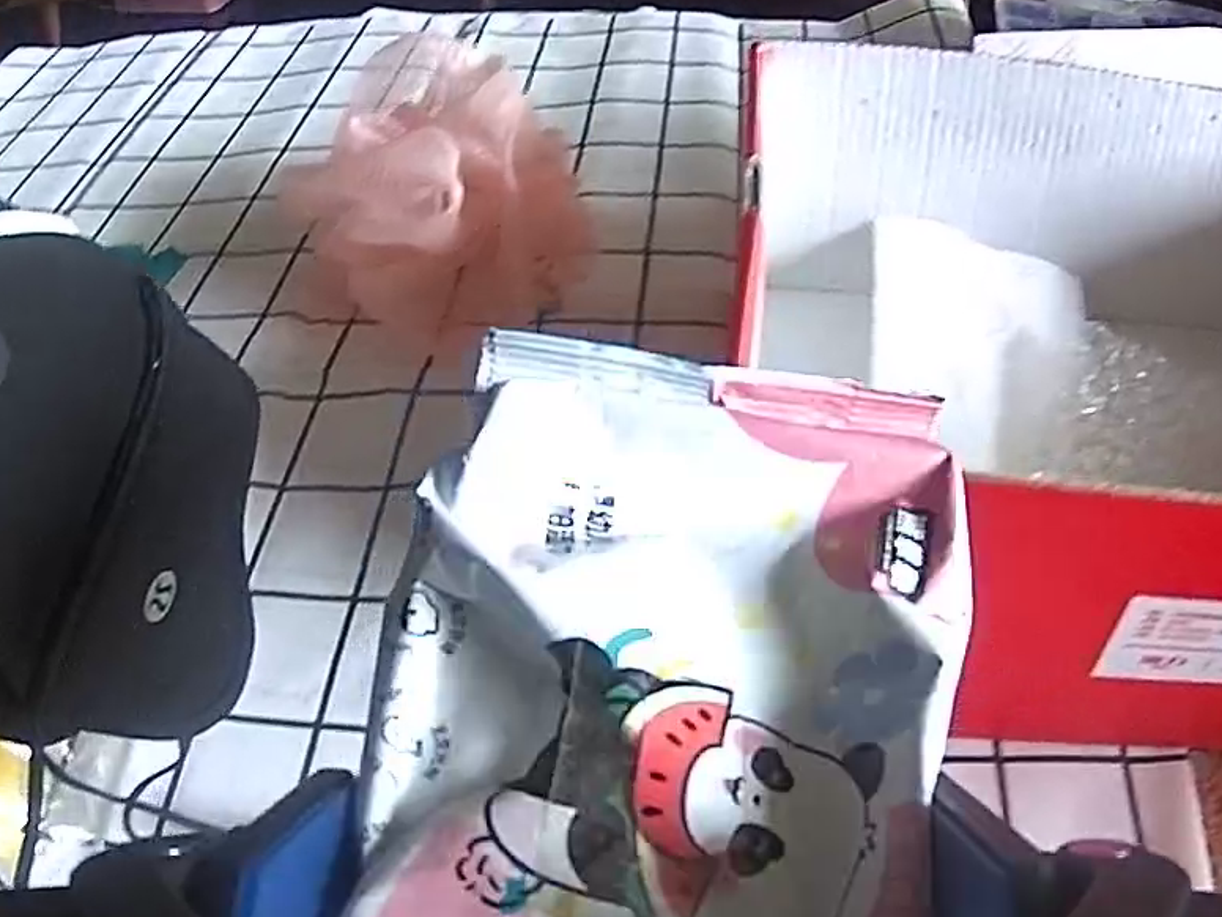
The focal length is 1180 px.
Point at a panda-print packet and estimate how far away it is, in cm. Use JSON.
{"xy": [666, 678], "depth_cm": 15.1}
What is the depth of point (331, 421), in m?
0.398
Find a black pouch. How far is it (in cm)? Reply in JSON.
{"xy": [37, 549], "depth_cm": 19.9}
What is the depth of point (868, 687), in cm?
14.8
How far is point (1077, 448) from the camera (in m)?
0.362
